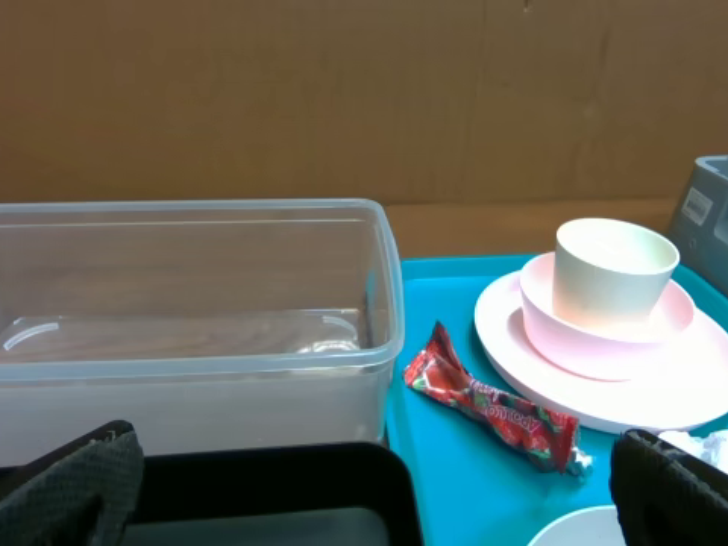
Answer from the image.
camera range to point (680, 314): 13 inches
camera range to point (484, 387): 12 inches
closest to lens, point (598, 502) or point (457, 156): point (598, 502)
